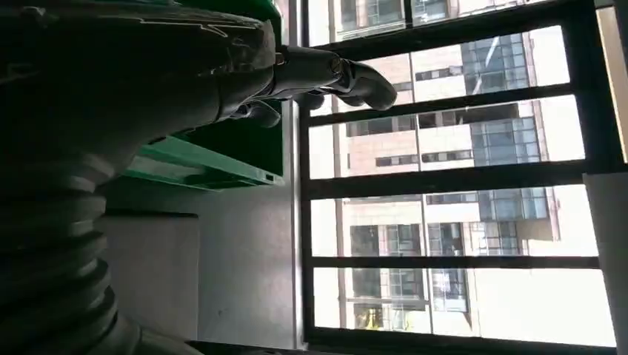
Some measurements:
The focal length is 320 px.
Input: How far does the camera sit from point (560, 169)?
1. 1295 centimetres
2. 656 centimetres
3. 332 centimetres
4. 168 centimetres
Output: 4. 168 centimetres
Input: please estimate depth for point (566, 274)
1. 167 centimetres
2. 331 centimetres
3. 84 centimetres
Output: 1. 167 centimetres
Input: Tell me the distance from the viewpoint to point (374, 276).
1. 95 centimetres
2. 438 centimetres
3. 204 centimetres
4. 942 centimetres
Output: 3. 204 centimetres
